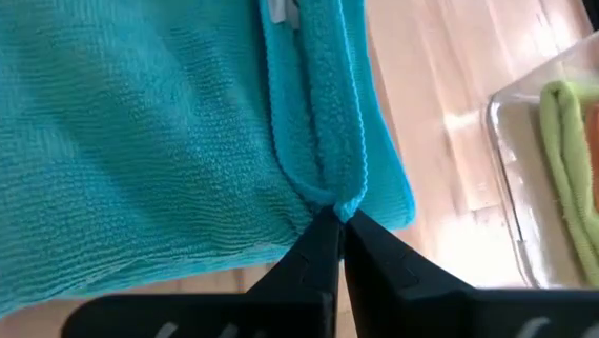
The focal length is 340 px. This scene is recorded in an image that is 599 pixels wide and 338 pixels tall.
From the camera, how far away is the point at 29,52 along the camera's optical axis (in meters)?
0.120

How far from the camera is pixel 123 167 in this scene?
4.79 inches

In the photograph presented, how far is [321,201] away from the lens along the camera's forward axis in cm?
13.1

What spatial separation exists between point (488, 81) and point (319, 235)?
0.720 feet

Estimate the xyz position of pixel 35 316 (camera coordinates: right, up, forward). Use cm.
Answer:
(-8.0, -4.5, 10.6)

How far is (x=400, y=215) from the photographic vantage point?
0.154m

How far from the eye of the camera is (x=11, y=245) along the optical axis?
0.338ft

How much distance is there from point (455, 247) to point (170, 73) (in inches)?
6.64

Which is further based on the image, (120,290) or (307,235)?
(120,290)

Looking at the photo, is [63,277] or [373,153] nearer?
[63,277]

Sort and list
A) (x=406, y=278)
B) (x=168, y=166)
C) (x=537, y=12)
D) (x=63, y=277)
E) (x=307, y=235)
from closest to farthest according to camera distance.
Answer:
1. (x=406, y=278)
2. (x=307, y=235)
3. (x=63, y=277)
4. (x=168, y=166)
5. (x=537, y=12)

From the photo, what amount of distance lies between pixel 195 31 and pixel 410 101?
12.4 cm

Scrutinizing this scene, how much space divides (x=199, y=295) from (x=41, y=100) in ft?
0.387

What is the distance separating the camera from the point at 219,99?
141mm

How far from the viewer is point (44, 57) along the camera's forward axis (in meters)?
0.121

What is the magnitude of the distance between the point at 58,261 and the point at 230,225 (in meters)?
0.053

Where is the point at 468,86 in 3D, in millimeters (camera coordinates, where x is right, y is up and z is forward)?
(115, 56, 228)

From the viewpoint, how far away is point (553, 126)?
239 mm

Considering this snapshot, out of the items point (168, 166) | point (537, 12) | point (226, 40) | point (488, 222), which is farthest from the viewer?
point (537, 12)

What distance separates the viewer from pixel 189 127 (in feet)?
0.430

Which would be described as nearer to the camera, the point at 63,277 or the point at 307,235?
the point at 307,235

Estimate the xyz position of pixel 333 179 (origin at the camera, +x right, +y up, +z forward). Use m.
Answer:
(0.013, -0.004, 0.133)

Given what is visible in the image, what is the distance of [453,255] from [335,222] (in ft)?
0.409
